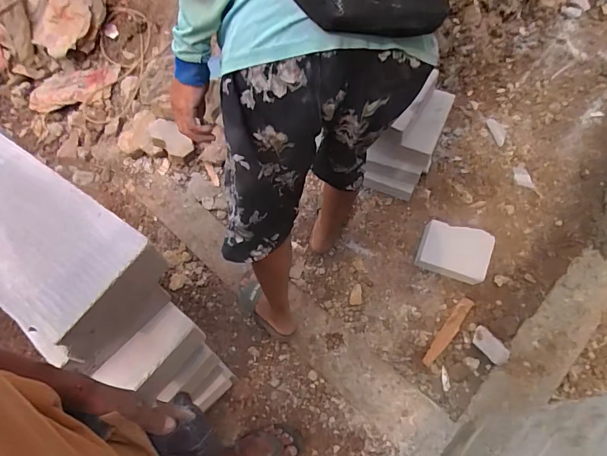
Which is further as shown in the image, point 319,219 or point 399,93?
point 319,219

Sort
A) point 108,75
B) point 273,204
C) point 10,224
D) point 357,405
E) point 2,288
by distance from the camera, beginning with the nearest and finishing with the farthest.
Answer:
1. point 2,288
2. point 10,224
3. point 273,204
4. point 357,405
5. point 108,75

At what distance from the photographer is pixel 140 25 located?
2.079 meters

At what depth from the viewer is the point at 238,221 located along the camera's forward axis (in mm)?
815

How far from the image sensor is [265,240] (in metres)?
0.895

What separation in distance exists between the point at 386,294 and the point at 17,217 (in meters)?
1.105

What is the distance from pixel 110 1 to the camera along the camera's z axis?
220.3cm

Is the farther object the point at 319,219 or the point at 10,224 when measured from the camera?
the point at 319,219

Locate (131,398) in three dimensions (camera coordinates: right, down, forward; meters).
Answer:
(-0.214, 0.212, 0.497)

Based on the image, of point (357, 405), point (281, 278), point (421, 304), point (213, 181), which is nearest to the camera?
point (281, 278)

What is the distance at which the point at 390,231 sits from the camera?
4.924 ft

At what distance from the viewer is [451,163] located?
1660 mm

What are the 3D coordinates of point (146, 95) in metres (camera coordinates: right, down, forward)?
(-0.742, -0.624, 1.892)

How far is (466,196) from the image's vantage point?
160.3cm

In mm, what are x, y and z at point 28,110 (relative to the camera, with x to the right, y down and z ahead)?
(-1382, -590, 1986)

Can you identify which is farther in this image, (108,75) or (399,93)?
(108,75)

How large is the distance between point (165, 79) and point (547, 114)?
1740mm

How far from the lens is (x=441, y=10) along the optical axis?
0.521m

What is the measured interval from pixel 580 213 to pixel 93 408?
1733 millimetres

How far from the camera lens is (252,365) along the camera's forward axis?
1337 mm

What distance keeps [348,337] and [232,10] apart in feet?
3.489

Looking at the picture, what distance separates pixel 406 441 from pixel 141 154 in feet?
4.962

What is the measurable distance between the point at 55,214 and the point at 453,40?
1717 millimetres
